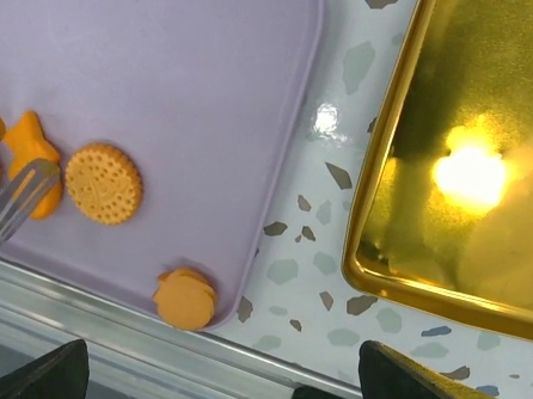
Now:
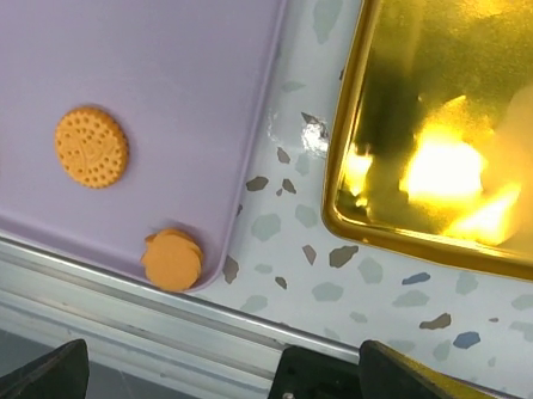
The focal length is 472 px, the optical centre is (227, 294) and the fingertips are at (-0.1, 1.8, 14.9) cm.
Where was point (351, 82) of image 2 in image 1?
[380, 136]
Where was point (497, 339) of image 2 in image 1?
[517, 394]
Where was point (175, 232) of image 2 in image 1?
[188, 273]
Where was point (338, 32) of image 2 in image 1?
[369, 85]
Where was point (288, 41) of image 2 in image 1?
[315, 89]
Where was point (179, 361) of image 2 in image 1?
[189, 390]
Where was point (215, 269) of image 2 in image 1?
[229, 310]
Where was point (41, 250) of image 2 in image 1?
[51, 277]
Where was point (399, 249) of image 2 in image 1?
[419, 304]
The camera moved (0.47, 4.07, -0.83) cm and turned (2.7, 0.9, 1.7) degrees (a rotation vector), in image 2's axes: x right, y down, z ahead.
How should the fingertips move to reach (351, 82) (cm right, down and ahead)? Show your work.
Same point in image 1: (380, 136)
Lens distortion: small
Corrected for the turn = (380, 136) rotated by (-2.7, -0.9, -1.7) degrees = (365, 157)
Shift in y = 157 - 82 = 75 px
Pixels from centre = 157 - 294 = -137 px
Depth = (focal length * move down - pixels from centre * move ahead) / shift = (472 * 4.07 - (-137) * (-0.83)) / 75 = (1921.04 - 113.71) / 75 = 1807.33 / 75 = 24.1 cm
Right of the camera = (x - centre x) * depth / focal length = (351 - 227) * 24.1 / 472 = 6.3 cm
Down from the camera = (y - centre y) * depth / focal length = (82 - 294) * 24.1 / 472 = -10.8 cm
From the fingertips = (right, down, depth) - fingertips = (6.3, -10.8, 24.1) - (-0.1, 1.8, 14.9) = (6.4, -12.6, 9.2) cm
Would closing now pinch that exact spot? no
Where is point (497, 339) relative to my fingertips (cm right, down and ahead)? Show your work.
Same point in image 1: (517, 394)
Lens distortion: small
Corrected for the turn = (517, 394) rotated by (-2.7, -0.9, -1.7) degrees = (513, 408)
Shift in y = 408 - 339 = 69 px
Pixels from centre = 408 - 294 = 114 px
Depth = (focal length * move down - pixels from centre * move ahead) / shift = (472 * 4.07 - 114 * (-0.83)) / 69 = (1921.04 - (-94.62)) / 69 = 2015.66 / 69 = 29.2 cm
Right of the camera ≈ 17.0 cm
Down from the camera ≈ 2.8 cm
From the fingertips = (right, down, depth) - fingertips = (17.0, 2.8, 29.2) - (-0.1, 1.8, 14.9) = (17.1, 1.0, 14.3) cm
Would closing now pinch that exact spot? no
